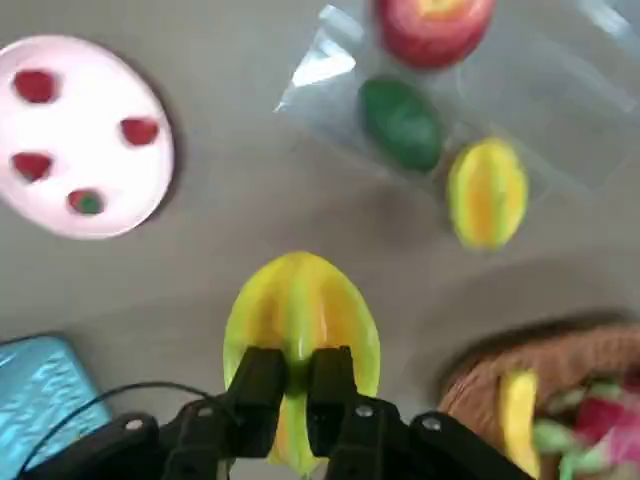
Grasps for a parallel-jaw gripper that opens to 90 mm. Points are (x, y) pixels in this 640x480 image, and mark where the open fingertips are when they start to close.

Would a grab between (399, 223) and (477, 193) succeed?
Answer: No

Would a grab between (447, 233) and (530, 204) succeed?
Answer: Yes

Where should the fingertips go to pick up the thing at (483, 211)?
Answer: [[437, 207], [530, 180]]

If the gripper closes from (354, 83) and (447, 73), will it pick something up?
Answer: No

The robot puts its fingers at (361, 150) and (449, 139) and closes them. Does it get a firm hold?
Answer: Yes

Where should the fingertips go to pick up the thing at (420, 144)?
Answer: [[369, 153], [433, 92]]

